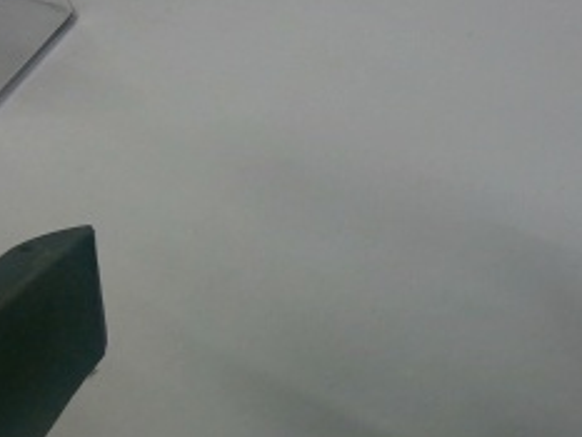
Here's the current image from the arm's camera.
Estimate the distance between the camera and the point at 183,33. Answer in metres. Round it.
=> 0.19 metres.
Find the distance between the point at 108,375 and the camera. Answer in metres. Round it.
=> 0.14 metres.
i need the depth for the point at 558,168
Answer in metres. Round it.
=> 0.15 metres.
Range to the point at 103,83, in metres? Round it.
=> 0.19 metres.
Looking at this photo, what's the depth of the point at 495,13, in metres? Round it.
=> 0.18 metres.
What's the distance to the point at 475,223 from the camera position, in metres? Round it.
=> 0.14 metres.
Tell me how far into the scene the point at 81,238 sits, measured from the camera. Answer in metres. Round it.
=> 0.08 metres.
Between the point at 108,375 and the point at 183,33, what's the distance, in metres? Round it.
=> 0.12 metres.
